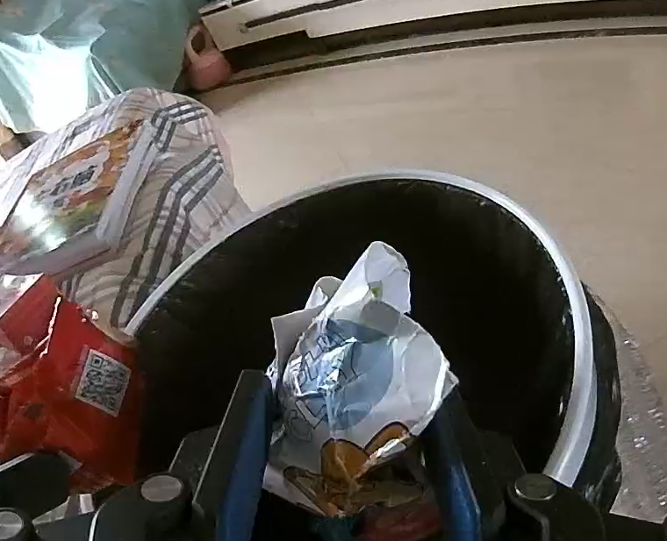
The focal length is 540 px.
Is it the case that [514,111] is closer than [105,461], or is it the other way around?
[105,461]

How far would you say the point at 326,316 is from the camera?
4.70 inches

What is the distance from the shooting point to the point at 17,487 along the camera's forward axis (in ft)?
0.422

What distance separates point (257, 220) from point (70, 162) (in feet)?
1.026

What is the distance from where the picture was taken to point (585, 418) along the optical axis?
0.419 feet

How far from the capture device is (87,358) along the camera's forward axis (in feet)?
0.497

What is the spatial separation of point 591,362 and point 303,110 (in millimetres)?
1589

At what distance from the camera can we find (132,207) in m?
0.400

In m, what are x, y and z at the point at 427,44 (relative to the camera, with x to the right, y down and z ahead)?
(0.295, -0.708, 1.574)

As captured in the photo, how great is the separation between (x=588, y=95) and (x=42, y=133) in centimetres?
220.7

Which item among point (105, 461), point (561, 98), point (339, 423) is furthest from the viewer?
point (561, 98)

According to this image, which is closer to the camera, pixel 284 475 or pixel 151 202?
pixel 284 475

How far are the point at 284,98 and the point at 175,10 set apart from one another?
62.9 cm

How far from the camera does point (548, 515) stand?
72mm

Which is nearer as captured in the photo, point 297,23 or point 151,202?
point 151,202

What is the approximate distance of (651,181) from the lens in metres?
0.842

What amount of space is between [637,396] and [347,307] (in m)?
0.430

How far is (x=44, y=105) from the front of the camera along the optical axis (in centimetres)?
199.9

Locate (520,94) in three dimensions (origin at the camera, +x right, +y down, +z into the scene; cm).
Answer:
(45.8, -42.8, 121.6)

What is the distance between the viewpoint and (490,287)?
0.739 ft

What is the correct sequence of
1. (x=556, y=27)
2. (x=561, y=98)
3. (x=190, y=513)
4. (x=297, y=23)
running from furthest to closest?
1. (x=297, y=23)
2. (x=556, y=27)
3. (x=561, y=98)
4. (x=190, y=513)

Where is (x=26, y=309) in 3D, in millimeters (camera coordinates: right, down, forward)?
(-193, 27, 302)

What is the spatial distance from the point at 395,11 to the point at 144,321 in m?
1.581
